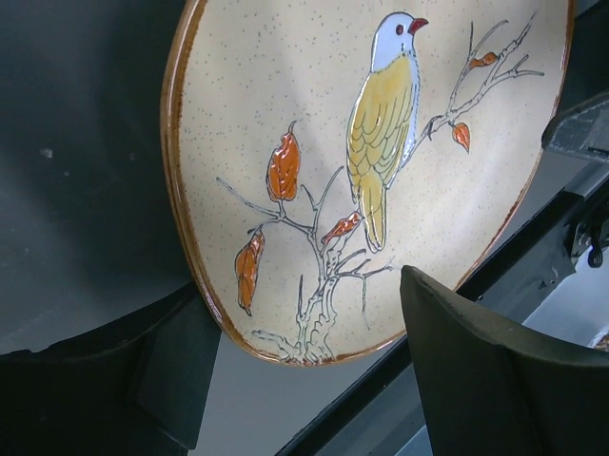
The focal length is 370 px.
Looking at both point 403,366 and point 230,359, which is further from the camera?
point 403,366

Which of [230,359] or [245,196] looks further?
[230,359]

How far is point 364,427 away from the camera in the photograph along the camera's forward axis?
29.7 cm

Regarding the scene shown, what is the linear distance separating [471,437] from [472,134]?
140 millimetres

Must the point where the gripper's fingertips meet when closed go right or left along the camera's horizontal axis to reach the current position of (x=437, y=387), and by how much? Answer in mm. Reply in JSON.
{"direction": "right", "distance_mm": 35}

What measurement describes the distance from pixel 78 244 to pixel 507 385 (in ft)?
0.39

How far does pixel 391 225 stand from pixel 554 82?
4.44 inches

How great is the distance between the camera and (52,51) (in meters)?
0.09

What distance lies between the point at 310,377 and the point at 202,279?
13.2 cm

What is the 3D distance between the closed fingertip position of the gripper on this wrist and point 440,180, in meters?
0.08

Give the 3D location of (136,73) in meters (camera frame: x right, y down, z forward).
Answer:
(-0.047, -0.043, 0.101)

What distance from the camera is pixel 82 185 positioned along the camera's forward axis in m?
0.11

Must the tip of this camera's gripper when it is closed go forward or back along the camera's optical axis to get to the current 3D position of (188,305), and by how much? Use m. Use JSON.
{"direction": "back", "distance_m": 0.043}

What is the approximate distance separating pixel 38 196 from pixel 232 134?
5.6 centimetres

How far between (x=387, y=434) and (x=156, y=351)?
308 millimetres

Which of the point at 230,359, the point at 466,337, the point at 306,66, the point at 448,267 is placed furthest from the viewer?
the point at 448,267

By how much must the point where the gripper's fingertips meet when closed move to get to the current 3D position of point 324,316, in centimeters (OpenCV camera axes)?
(0.6, 1.9, 1.3)

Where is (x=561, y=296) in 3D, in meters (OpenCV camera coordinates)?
(0.308, 0.083, 0.448)

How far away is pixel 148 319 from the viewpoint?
0.09 m

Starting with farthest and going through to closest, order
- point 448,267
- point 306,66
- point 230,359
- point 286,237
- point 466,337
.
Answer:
point 448,267
point 230,359
point 286,237
point 306,66
point 466,337

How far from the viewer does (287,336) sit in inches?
5.98

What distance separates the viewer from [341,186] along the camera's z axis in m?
0.14

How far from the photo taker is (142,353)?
0.259ft

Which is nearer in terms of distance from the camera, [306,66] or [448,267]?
[306,66]

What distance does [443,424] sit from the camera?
3.85 inches

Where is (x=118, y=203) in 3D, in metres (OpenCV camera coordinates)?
(-0.059, -0.008, 0.114)

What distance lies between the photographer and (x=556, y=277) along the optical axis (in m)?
0.40
